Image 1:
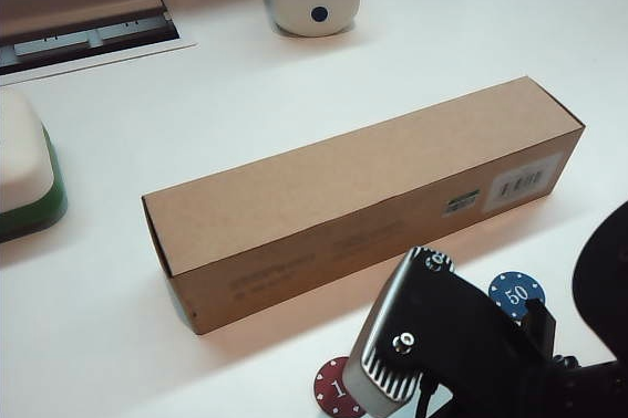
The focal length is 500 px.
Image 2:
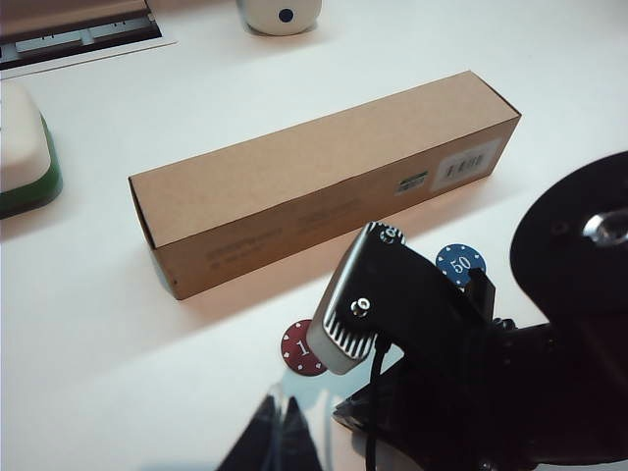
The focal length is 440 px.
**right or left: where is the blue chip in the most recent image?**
right

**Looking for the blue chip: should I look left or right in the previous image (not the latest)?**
right

